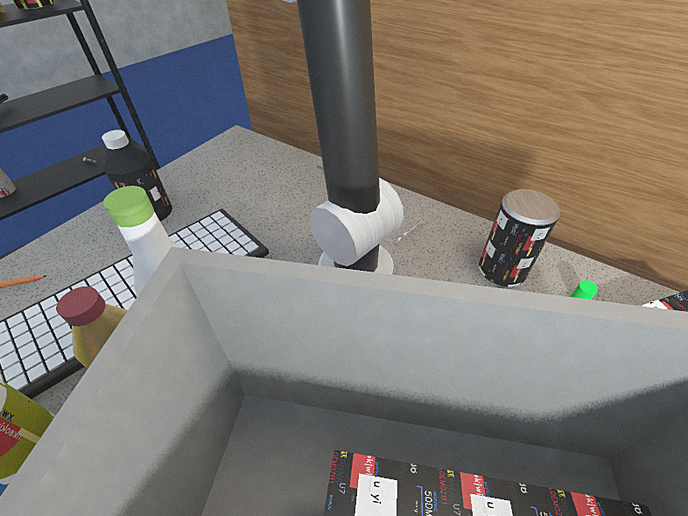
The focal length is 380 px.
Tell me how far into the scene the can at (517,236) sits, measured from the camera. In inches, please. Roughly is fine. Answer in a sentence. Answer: It's roughly 18 inches from the lens.
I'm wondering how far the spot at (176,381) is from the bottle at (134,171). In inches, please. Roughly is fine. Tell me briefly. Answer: Best guess: 16 inches.
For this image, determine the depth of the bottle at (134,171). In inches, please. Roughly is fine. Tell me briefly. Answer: Estimated at 21 inches.
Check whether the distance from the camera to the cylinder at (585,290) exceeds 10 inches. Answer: yes
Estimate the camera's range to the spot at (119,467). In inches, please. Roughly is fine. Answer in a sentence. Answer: I'd say 9 inches.
